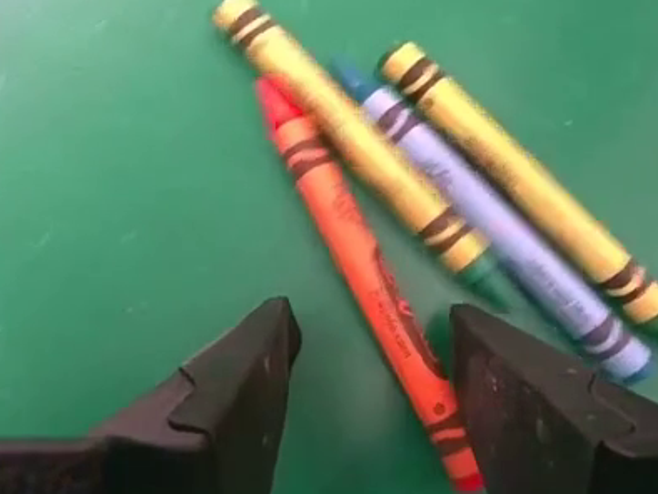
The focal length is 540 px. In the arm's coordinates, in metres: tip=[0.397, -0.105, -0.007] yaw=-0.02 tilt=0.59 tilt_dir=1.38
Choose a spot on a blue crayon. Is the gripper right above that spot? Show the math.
Blue crayon: at (500, 236)
Spot straight below the gripper: (370, 326)
Offset right in the image ≈ 0.025 m
Offset up in the image ≈ 0.016 m
Image right, in the arm's axes = (cos(yaw), sin(yaw)) = (cos(-0.02), sin(-0.02)) = (1.000, -0.020)
Image up, in the arm's axes = (-sin(yaw), cos(yaw)) = (0.020, 1.000)
Move = offset right × image right + offset up × image up = 0.025 × (1.000, -0.020) + 0.016 × (0.020, 1.000) = (0.025, 0.015) m
Goal = tip + move = (0.397, -0.105) + (0.025, 0.015) = (0.422, -0.090) m
Distance to move = √(0.025² + 0.015²) = 0.029 m
Lined up (within 0.02 m)? 0.029 ≥ 0.02, so no
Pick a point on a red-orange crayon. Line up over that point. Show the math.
Red-orange crayon: at (364, 267)
Spot straight below the gripper: (370, 326)
Offset right in the image ≈ -0.003 m
Offset up in the image ≈ 0.010 m
Image right, in the arm's axes = (cos(yaw), sin(yaw)) = (cos(-0.02), sin(-0.02)) = (1.000, -0.020)
Image up, in the arm's axes = (-sin(yaw), cos(yaw)) = (0.020, 1.000)
Move = offset right × image right + offset up × image up = -0.003 × (1.000, -0.020) + 0.010 × (0.020, 1.000) = (-0.003, 0.010) m
Goal = tip + move = (0.397, -0.105) + (-0.003, 0.010) = (0.394, -0.095) m
Distance to move = √((-0.003)² + 0.010²) = 0.010 m
Already lined up (within 0.02 m)? 0.010 < 0.02, so yes
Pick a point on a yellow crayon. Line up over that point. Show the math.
Yellow crayon: at (349, 137)
Spot straight below the gripper: (370, 326)
Offset right in the image ≈ -0.006 m
Offset up in the image ≈ 0.037 m
Image right, in the arm's axes = (cos(yaw), sin(yaw)) = (cos(-0.02), sin(-0.02)) = (1.000, -0.020)
Image up, in the arm's axes = (-sin(yaw), cos(yaw)) = (0.020, 1.000)
Move = offset right × image right + offset up × image up = -0.006 × (1.000, -0.020) + 0.037 × (0.020, 1.000) = (-0.005, 0.037) m
Goal = tip + move = (0.397, -0.105) + (-0.005, 0.037) = (0.392, -0.068) m
Distance to move = √((-0.005)² + 0.037²) = 0.037 m
Already lined up (within 0.02 m)? 0.037 ≥ 0.02, so no
